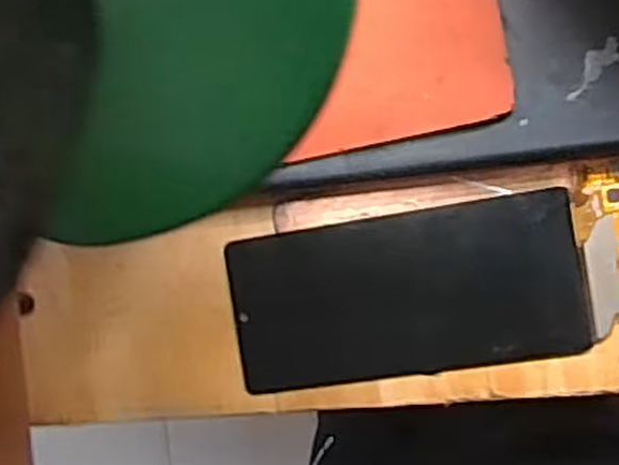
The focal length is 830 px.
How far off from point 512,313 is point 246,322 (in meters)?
0.118

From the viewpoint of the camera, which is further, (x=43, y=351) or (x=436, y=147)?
(x=43, y=351)

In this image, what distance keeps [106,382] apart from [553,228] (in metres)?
0.215

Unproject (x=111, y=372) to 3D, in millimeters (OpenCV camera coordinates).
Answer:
(-92, 65, 391)

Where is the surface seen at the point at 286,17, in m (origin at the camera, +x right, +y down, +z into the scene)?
(-0.002, -0.022, 0.083)

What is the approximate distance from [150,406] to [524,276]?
0.180 m

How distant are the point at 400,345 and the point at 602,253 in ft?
0.305

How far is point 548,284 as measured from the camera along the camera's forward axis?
0.342 m

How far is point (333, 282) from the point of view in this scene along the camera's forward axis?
1.207 ft

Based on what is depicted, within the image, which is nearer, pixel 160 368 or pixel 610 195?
pixel 610 195

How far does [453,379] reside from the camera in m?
0.356

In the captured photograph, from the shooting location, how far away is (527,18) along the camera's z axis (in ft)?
1.064

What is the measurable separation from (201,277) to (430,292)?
0.104 metres

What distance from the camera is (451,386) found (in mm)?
355

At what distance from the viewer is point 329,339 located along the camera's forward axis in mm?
367

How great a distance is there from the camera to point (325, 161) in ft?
1.131

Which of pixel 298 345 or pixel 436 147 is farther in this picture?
pixel 298 345

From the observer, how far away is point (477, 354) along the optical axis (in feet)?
1.142

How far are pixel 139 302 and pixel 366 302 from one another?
0.105 metres

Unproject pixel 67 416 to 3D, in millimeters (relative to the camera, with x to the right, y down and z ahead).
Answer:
(-113, 86, 393)

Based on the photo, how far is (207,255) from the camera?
0.376 meters
